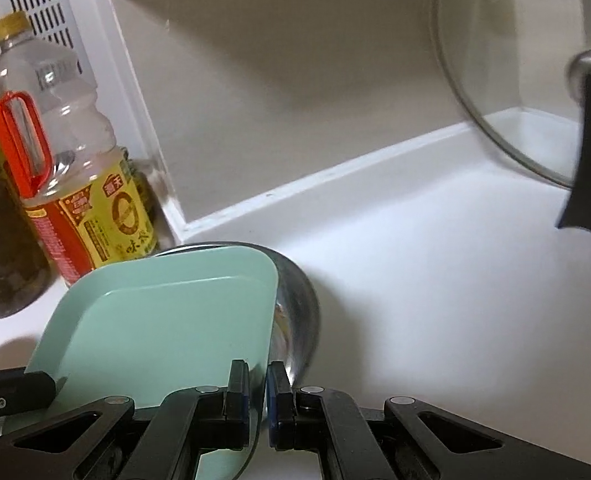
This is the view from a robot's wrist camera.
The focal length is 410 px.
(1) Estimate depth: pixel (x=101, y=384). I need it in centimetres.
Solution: 16.8 centimetres
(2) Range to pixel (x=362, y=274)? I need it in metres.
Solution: 0.355 metres
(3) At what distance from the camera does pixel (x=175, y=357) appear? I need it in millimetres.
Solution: 171 millimetres
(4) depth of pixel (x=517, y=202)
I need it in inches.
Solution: 16.0 inches
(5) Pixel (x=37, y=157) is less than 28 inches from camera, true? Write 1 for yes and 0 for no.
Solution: 1
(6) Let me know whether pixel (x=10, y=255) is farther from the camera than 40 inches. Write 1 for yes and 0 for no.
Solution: 0
